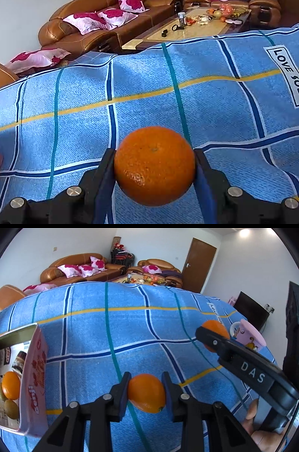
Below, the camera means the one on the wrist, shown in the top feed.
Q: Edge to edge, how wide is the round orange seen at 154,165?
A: About 44 millimetres across.
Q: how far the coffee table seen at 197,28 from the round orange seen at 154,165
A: 1546 millimetres
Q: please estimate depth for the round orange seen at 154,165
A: I'd say 94 millimetres.
